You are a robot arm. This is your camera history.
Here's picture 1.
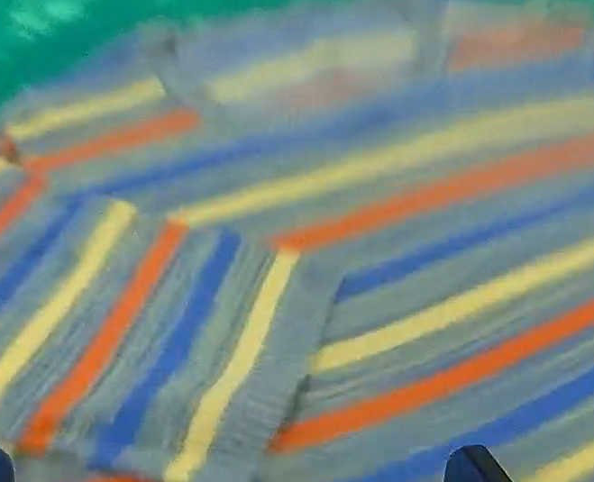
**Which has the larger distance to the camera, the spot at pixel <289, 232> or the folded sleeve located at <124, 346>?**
spot at pixel <289, 232>

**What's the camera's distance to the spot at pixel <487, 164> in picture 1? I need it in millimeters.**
258

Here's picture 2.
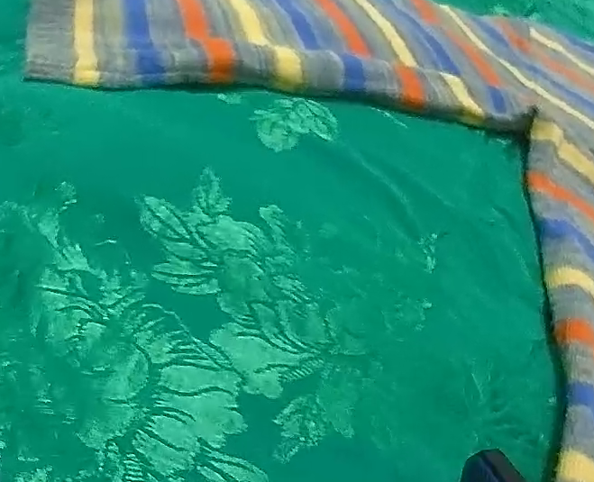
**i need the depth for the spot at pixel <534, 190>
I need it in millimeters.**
232

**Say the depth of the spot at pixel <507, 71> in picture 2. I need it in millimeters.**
303

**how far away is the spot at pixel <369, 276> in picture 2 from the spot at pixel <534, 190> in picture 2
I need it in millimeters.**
105

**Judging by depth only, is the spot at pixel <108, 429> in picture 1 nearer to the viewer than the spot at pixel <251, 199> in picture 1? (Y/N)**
Y

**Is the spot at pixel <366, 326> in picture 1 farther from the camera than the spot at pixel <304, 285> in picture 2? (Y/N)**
Y

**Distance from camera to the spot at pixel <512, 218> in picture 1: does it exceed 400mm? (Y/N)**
N

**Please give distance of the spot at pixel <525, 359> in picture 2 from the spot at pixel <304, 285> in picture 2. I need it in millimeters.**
81

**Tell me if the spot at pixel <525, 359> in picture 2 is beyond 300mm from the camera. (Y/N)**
N

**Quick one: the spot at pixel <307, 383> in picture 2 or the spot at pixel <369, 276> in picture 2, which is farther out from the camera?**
spot at pixel <369, 276> in picture 2

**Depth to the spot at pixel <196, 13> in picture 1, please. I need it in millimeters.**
332

